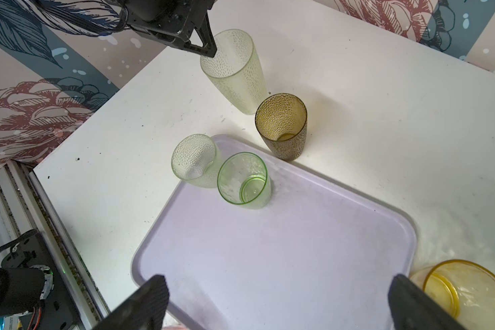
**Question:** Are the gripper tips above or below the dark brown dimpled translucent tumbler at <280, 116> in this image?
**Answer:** below

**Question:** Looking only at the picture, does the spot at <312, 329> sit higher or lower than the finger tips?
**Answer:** lower

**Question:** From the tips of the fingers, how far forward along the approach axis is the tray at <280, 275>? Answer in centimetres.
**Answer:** 16 centimetres

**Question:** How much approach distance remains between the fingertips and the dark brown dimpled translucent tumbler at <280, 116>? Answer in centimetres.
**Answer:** 30 centimetres

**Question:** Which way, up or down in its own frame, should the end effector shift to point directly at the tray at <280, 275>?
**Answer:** down

